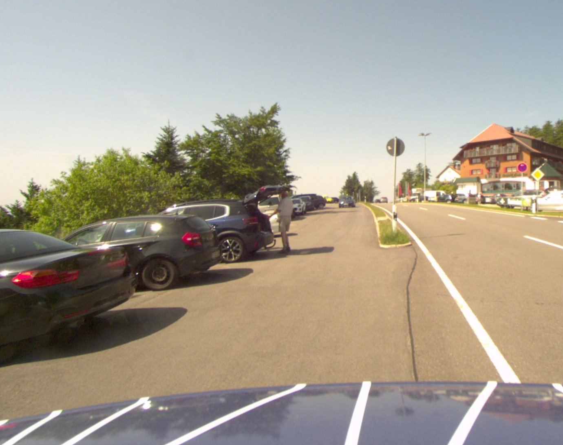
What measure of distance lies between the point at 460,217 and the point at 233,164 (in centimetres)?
1761

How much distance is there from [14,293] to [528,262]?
331 inches

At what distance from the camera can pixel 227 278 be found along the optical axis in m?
8.78

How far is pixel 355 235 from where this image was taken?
1547cm

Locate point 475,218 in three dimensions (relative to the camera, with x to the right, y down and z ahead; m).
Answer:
(10.67, -0.15, 18.64)

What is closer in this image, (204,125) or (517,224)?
(517,224)

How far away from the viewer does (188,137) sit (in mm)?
32188

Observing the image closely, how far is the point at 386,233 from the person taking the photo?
11784mm

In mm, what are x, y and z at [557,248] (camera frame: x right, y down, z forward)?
(7342, 739, 8605)

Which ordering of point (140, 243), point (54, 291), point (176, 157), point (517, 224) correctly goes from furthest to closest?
point (176, 157) > point (517, 224) > point (140, 243) > point (54, 291)

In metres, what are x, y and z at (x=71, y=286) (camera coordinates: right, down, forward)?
(-2.21, 0.68, 4.84)

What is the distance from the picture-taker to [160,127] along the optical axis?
3065 centimetres

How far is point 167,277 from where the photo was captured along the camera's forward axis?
7442mm

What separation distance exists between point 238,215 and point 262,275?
2.17m

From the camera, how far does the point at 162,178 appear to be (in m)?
27.2

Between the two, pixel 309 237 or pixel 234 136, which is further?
pixel 234 136

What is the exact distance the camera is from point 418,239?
12.3 meters

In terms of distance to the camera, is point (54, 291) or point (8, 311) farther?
point (54, 291)

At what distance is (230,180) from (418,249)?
26876 mm

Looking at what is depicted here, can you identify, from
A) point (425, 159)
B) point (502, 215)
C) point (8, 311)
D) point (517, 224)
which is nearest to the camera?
point (8, 311)

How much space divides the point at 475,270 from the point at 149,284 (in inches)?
246

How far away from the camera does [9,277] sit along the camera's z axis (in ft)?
15.5

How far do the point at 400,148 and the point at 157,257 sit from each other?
7.68m
